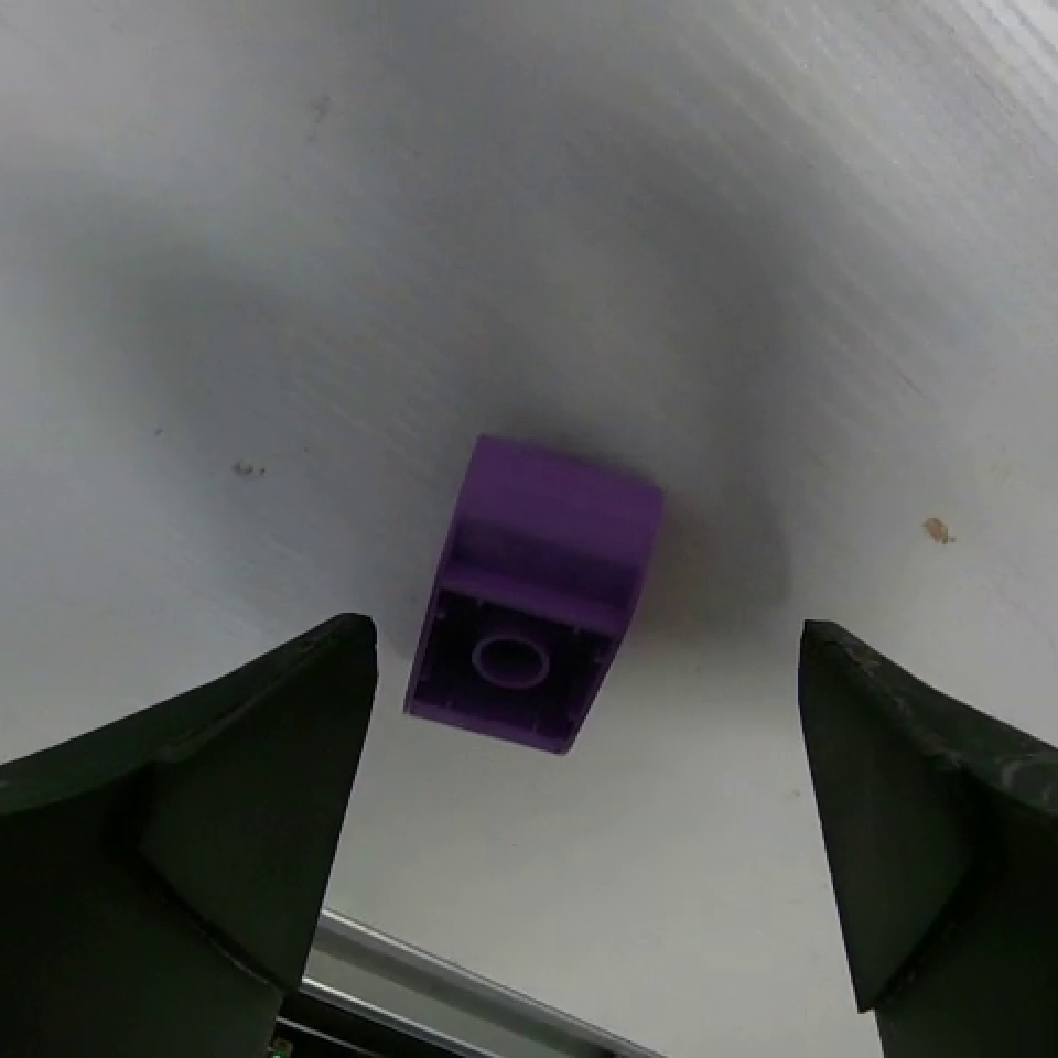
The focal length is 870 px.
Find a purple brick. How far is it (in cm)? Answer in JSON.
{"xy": [549, 545], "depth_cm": 13.5}
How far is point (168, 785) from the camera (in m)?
0.082
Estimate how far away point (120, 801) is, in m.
0.075
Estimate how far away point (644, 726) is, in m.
0.188
